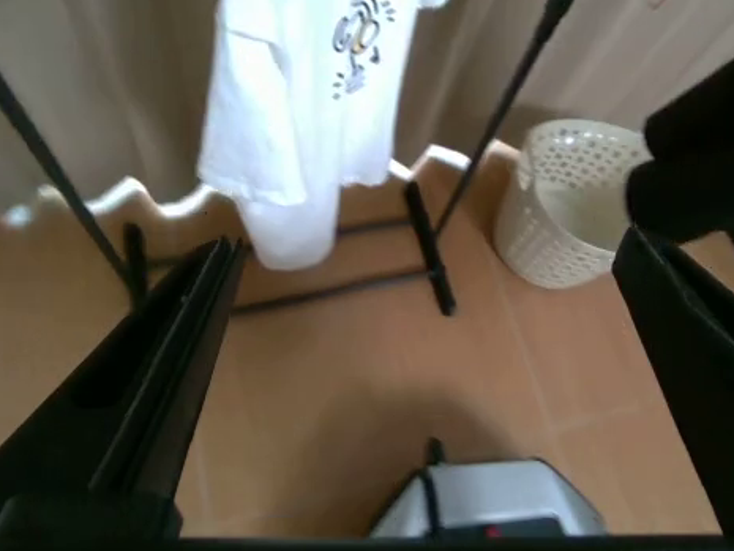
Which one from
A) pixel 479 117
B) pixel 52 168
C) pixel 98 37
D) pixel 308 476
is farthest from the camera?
pixel 479 117

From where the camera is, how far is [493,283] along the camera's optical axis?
4.726 feet

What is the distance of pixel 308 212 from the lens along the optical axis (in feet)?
2.83

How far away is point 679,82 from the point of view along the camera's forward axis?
1441 millimetres

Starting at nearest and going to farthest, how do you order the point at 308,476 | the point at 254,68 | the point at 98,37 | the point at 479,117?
the point at 254,68 < the point at 98,37 < the point at 308,476 < the point at 479,117

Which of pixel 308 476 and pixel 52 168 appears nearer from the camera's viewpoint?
pixel 52 168

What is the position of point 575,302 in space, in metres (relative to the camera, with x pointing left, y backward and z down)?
(-0.597, -1.452, 0.077)

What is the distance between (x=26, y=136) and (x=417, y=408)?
0.96m

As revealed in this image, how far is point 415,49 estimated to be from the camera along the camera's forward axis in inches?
43.16

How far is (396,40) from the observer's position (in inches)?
31.86

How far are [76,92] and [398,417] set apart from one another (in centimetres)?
99.0

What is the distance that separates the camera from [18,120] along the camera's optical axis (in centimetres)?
68.9

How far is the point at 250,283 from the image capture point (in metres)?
1.33

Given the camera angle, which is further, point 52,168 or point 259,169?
point 52,168

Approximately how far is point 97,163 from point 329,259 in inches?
23.86

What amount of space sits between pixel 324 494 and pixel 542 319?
2.406 ft

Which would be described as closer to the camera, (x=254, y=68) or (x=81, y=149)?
(x=254, y=68)

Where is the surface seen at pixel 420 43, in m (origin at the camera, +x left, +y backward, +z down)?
(-0.114, -1.081, -0.490)

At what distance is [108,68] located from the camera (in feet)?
3.31

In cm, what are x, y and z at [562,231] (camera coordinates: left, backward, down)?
(-44.3, -114.8, -10.0)

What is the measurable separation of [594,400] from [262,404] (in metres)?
0.86

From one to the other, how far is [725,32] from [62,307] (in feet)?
5.88

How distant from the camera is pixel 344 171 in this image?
3.456 ft
